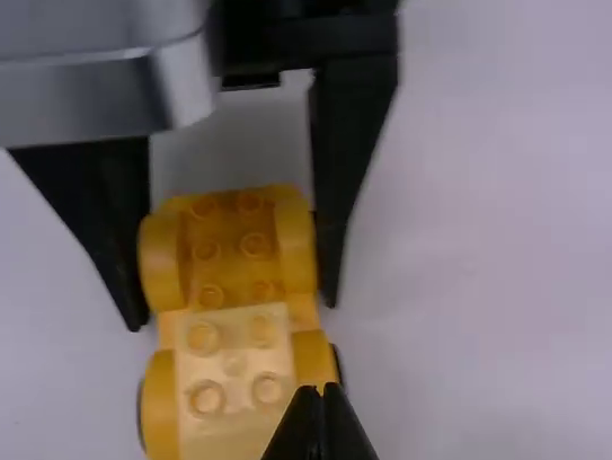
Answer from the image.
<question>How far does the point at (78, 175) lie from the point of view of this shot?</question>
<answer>0.115 m.</answer>
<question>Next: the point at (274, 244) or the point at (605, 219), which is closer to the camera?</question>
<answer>The point at (274, 244).</answer>
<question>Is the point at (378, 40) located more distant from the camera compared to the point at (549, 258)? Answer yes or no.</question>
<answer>No.</answer>
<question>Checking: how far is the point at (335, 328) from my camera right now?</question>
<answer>0.159 m.</answer>
